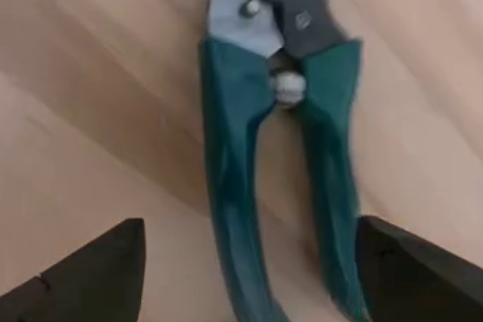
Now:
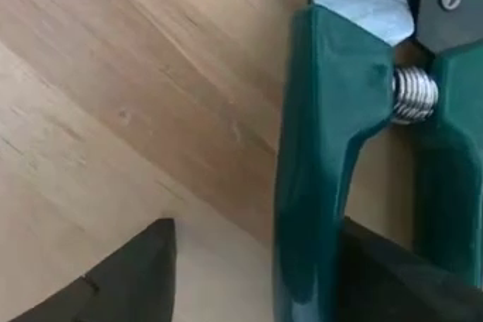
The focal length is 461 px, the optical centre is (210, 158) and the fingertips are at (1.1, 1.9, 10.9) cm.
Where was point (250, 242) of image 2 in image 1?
[190, 211]
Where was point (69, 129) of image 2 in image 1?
[38, 123]
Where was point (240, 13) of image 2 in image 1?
[161, 32]
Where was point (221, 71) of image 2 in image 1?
[151, 78]
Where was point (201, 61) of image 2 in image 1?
[135, 70]
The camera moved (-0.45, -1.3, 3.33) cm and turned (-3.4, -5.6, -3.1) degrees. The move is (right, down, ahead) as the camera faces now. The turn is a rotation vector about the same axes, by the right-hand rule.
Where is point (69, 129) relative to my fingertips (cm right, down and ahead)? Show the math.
Match in image 1: (38, 123)
Lens distortion: small
Corrected for the turn = (38, 123) rotated by (3.4, 5.6, 3.1) degrees = (89, 89)
Parallax in y = 89 - 129 = -40 px
Pixels from centre = 89 - 158 = -69 px
Depth = (focal length * move down - pixels from centre * move ahead) / parallax = (461 * (-1.3) - (-69) * 3.33) / (-40) = (-599.3 - (-229.77)) / (-40) = -369.53 / (-40) = 9.2 cm
Right of the camera = (x - centre x) * depth / focal length = (69 - 210) * 9.2 / 461 = -2.8 cm
Down from the camera = (y - centre y) * depth / focal length = (129 - 158) * 9.2 / 461 = -0.6 cm
From the fingertips = (right, down, depth) - fingertips = (-2.8, -0.6, 9.2) - (1.1, 1.9, 10.9) = (-3.9, -2.5, -1.7) cm
If I closed now, would that point be between the fingertips? no
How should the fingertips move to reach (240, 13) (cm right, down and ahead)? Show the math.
Match in image 1: (161, 32)
Lens distortion: small
Corrected for the turn = (161, 32) rotated by (3.4, 5.6, 3.1) degrees = (213, 1)
Parallax in x = 213 - 240 = -27 px
Pixels from centre = 213 - 210 = 3 px
Depth = (focal length * move right - pixels from centre * move ahead) / parallax = (461 * (-0.45) - 3 * 3.33) / (-27) = (-207.45 - 9.99) / (-27) = -217.44 / (-27) = 8.1 cm
Right of the camera = (x - centre x) * depth / focal length = (240 - 210) * 8.1 / 461 = 0.5 cm
Down from the camera = (y - centre y) * depth / focal length = (13 - 158) * 8.1 / 461 = -2.5 cm
From the fingertips = (right, down, depth) - fingertips = (0.5, -2.5, 8.1) - (1.1, 1.9, 10.9) = (-0.6, -4.4, -2.8) cm
If I closed now, would that point be between the fingertips? no
